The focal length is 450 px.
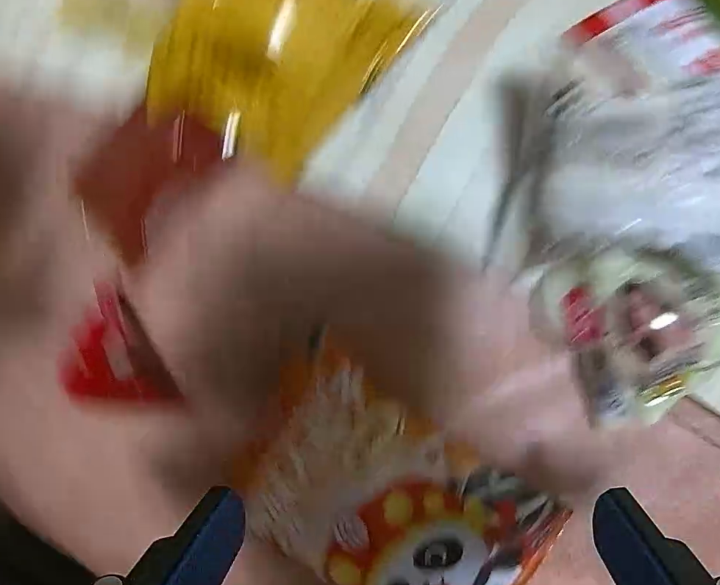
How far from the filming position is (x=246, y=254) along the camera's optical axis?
15.8 cm

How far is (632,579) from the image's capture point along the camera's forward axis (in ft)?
0.225

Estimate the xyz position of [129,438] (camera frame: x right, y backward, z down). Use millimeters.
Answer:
(-107, -179, 61)

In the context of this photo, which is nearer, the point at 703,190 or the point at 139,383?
the point at 703,190

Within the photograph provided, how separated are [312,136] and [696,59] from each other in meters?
0.157

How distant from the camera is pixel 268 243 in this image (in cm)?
15.7

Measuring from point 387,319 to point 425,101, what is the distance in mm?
77

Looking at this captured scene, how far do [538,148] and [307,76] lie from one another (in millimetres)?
84

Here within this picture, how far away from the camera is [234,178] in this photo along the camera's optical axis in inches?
6.25

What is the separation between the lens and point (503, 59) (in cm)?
14.3

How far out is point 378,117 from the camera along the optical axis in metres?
0.149

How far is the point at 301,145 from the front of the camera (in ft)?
0.500

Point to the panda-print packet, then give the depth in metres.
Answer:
(413, 520), 0.144 metres

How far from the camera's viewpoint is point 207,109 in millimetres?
159

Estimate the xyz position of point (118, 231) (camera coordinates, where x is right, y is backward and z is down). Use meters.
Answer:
(-0.101, -0.168, -0.028)

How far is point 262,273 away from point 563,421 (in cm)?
12.3
